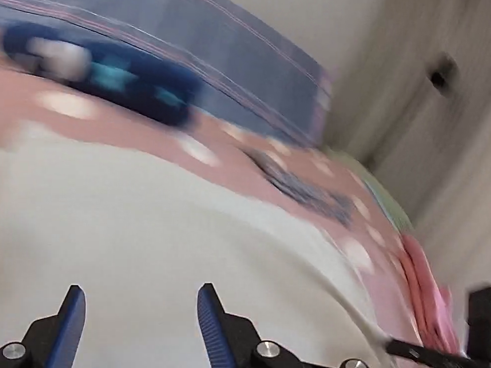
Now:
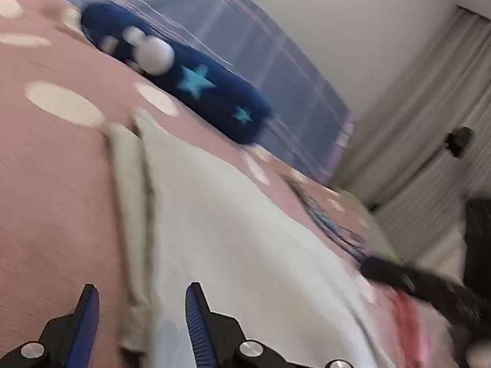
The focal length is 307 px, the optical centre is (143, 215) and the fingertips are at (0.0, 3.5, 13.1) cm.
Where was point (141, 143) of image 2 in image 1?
[8, 159]
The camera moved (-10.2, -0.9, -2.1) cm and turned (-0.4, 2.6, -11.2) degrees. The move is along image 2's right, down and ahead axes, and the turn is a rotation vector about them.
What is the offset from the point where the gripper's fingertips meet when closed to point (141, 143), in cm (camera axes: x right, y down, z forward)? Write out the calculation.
Match in image 1: (8, 159)
Lens distortion: significant, but it mostly cancels in the depth
Corrected for the turn = (8, 159) rotated by (0.4, -2.6, 11.2) degrees = (5, 129)
Parallax in x = 5 - 141 = -136 px
Pixels from centre = 5 - 143 = -138 px
Depth = (focal length * move right - pixels from centre * move ahead) / parallax = (307 * (-10.2) - (-138) * (-2.1)) / (-136) = (-3131.4 - 289.8) / (-136) = -3421.2 / (-136) = 25.2 cm
Right of the camera = (x - centre x) * depth / focal length = (141 - 143) * 25.2 / 307 = -0.2 cm
Down from the camera = (y - centre y) * depth / focal length = (143 - 215) * 25.2 / 307 = -5.9 cm
From the fingertips = (right, down, depth) - fingertips = (-0.2, -5.9, 25.2) - (0.0, 3.5, 13.1) = (-0.2, -9.4, 12.1) cm
If I closed now, would that point be between the fingertips? no
